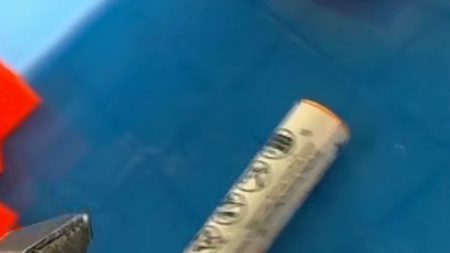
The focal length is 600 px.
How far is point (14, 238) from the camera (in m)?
0.084
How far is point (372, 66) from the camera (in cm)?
14.3
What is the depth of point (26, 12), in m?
0.178
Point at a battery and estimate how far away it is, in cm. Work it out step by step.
Position in the image: (299, 151)
Opposite edges: (237, 181), (287, 219)
Size in the image = √((287 - 237)² + (219 - 181)²) = 63 px
Real size ≈ 1.4 cm
Depth = focal length · real size / size in the image = 600 · 1.4 / 63 = 13.3 cm
